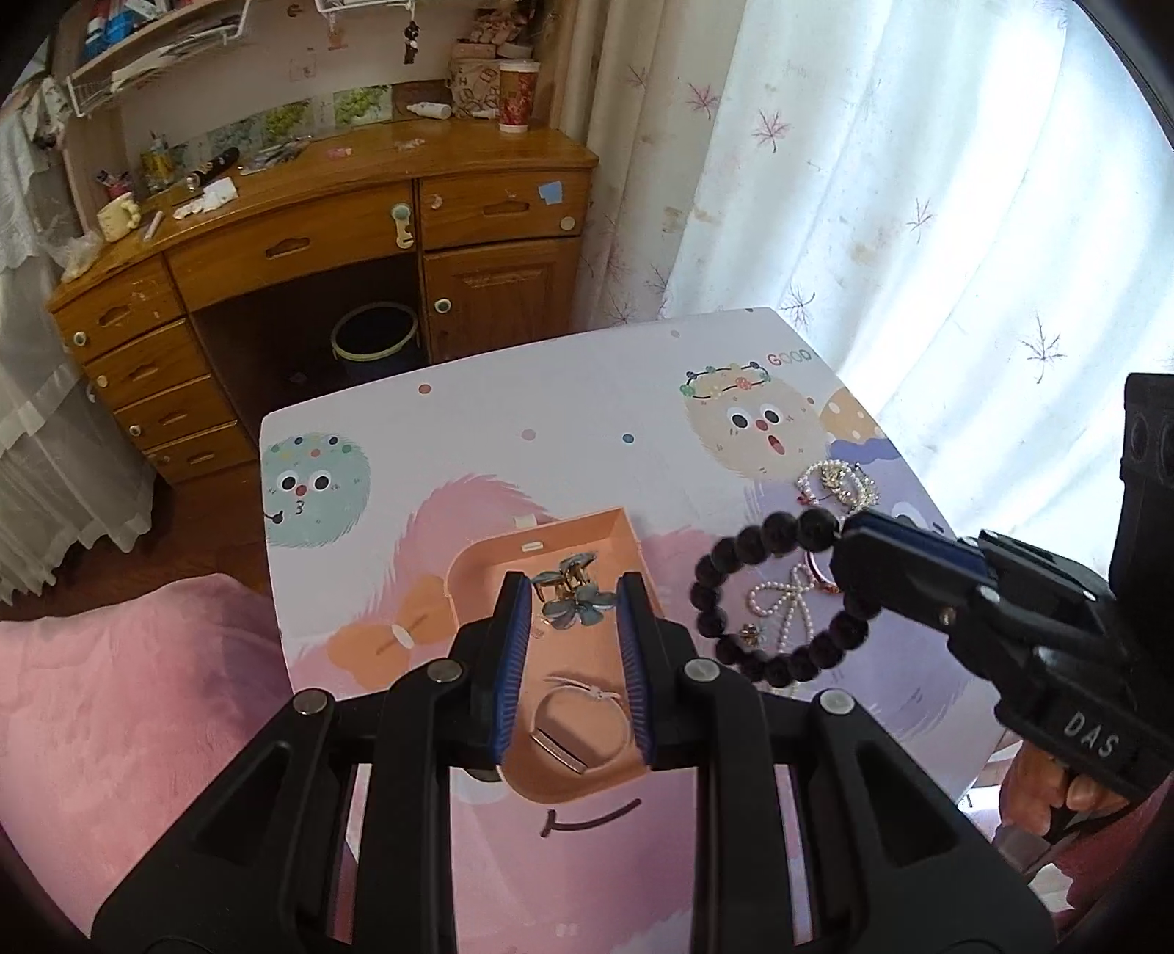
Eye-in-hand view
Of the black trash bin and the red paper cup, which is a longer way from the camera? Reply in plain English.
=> Probably the black trash bin.
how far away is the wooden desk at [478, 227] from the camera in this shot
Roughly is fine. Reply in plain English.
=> Maybe 30 inches.
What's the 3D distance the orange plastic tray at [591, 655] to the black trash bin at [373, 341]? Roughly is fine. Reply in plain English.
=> Estimated: 41 inches.
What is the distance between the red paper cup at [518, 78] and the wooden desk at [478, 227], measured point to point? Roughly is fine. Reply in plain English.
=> Estimated: 14 inches.
